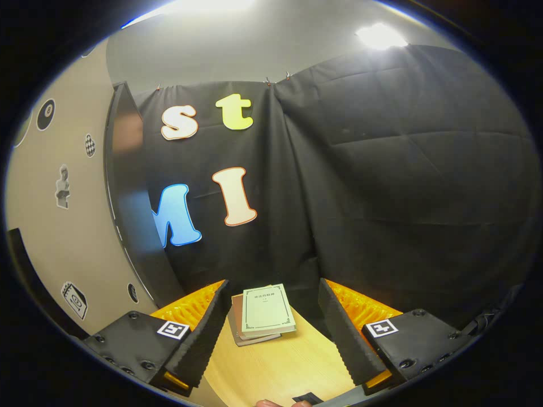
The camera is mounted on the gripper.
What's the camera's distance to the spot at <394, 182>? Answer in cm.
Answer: about 55.8 centimeters
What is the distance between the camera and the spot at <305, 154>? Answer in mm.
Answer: about 832 millimeters
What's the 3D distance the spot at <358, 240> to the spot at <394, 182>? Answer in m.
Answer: about 0.315 meters
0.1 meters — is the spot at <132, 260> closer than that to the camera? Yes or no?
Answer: no
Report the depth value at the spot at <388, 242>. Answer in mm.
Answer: about 601 millimeters
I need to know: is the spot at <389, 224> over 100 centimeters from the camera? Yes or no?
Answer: no
